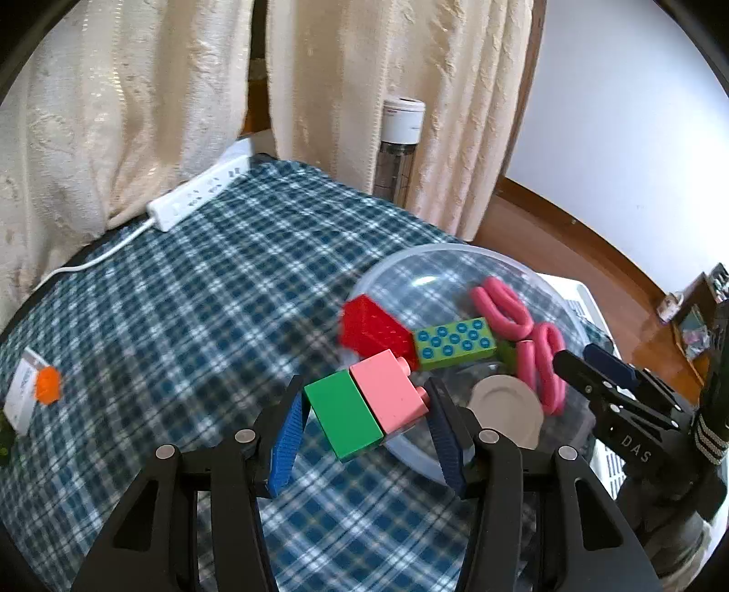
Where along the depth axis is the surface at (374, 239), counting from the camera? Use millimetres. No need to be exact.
It's about 310 mm away.
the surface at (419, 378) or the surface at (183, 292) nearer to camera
The surface at (419, 378), it seems.
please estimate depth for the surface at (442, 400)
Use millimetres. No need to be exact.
It's 93 mm away.
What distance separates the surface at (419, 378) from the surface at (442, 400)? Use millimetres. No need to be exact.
It comes to 120 mm.
